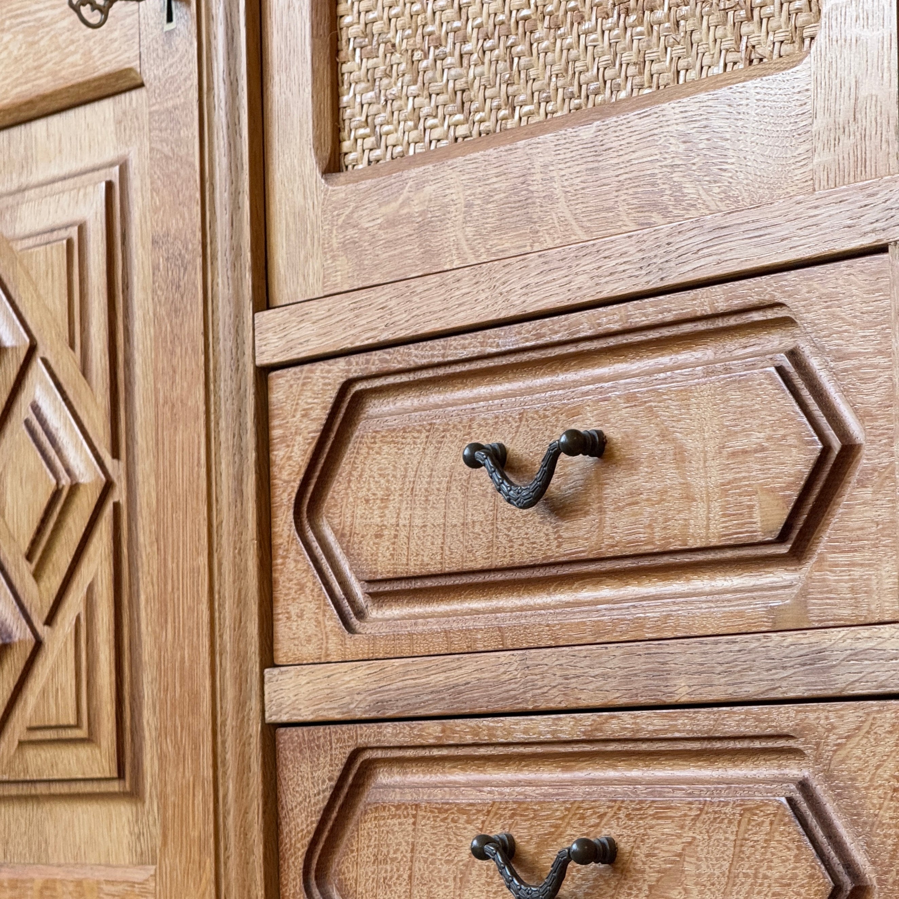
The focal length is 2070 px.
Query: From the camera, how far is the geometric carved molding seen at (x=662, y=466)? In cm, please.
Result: Close to 140.0 centimetres.
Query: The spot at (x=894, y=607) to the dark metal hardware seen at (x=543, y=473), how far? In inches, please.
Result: Just about 10.0 inches.
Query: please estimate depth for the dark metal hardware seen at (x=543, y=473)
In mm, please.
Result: Around 1402 millimetres.
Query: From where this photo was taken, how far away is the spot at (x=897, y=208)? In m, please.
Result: It's roughly 1.314 metres from the lens.
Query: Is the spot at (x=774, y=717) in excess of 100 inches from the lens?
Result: No.
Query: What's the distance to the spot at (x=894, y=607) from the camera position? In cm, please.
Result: 129.8 centimetres, roughly.
